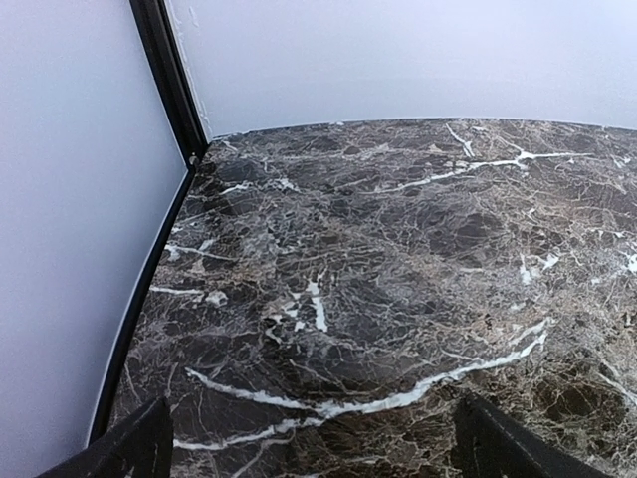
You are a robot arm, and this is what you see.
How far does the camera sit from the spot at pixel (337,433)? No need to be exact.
Approximately 16 cm.
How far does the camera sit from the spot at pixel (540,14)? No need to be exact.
Approximately 29 cm.
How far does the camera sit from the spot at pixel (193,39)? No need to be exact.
Approximately 34 cm.
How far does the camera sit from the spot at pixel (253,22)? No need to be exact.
Approximately 33 cm.
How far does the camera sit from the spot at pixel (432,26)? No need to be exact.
Approximately 32 cm.
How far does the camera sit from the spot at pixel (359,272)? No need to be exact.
Approximately 23 cm.
